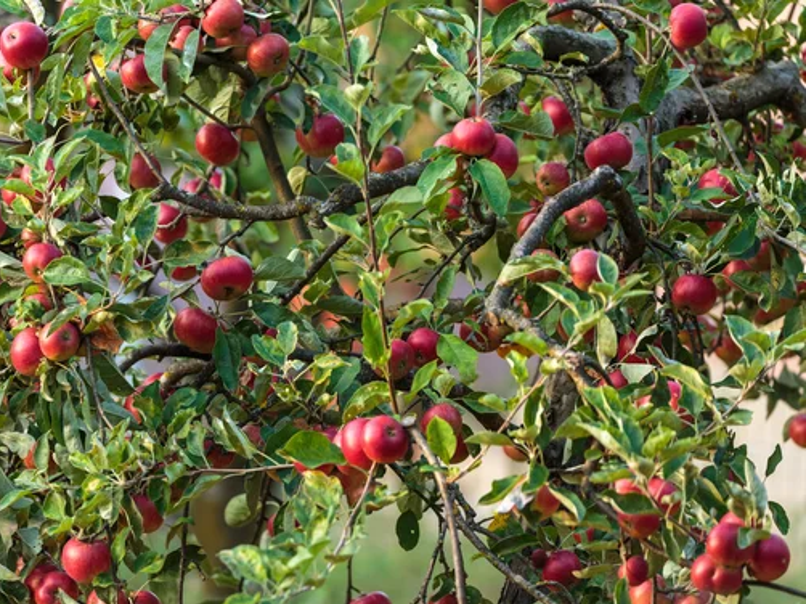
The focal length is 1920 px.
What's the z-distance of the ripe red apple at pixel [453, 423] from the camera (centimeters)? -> 224.9cm from the camera.
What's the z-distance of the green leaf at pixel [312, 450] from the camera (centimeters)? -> 218.0cm from the camera.
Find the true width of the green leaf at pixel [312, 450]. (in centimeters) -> 4.3cm wide.
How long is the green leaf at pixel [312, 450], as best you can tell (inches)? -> I'd guess 2.7in.
